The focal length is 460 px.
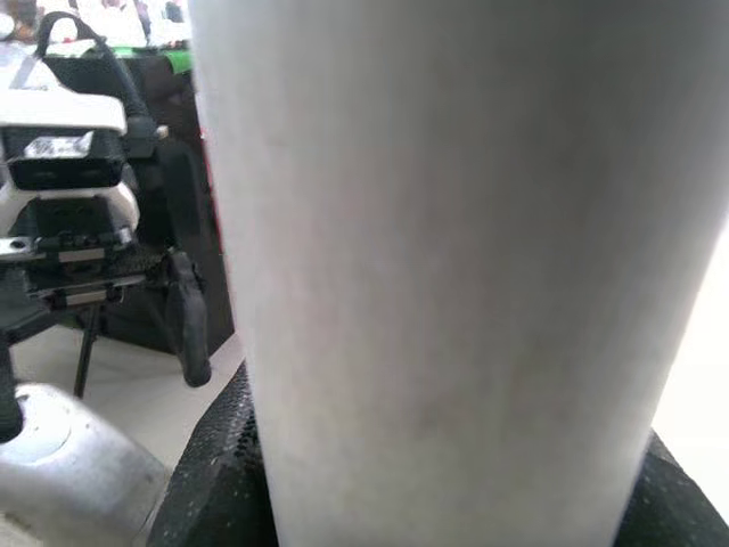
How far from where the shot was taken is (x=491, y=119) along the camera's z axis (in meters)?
0.04

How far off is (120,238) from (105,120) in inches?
2.02

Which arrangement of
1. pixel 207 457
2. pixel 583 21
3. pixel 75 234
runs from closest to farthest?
pixel 583 21 → pixel 207 457 → pixel 75 234

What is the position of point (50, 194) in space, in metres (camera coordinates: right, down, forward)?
(-0.131, -0.031, 0.192)

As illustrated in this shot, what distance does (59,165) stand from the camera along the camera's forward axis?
0.18 meters

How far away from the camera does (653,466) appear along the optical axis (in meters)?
0.06

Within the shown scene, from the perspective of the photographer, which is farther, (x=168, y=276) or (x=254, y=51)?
(x=168, y=276)

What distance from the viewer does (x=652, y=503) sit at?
0.06 meters

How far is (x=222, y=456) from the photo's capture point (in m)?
0.06

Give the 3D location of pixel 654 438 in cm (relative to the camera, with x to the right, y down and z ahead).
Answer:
(4.3, 2.5, 6.8)

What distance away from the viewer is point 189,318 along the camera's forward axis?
0.22 m

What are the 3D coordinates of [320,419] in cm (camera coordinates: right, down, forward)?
(-0.5, 1.9, 5.7)

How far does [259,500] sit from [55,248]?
18.1 cm

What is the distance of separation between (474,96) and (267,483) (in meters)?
0.05

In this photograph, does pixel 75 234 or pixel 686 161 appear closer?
pixel 686 161

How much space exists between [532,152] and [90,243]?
20.4 centimetres

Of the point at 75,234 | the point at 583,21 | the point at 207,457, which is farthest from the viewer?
the point at 75,234

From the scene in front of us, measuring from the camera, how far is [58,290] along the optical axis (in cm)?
20.8

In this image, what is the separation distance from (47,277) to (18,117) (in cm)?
7.1

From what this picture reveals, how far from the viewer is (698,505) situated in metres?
0.06

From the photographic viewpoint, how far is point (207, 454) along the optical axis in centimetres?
6.2

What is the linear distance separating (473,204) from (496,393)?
22 millimetres
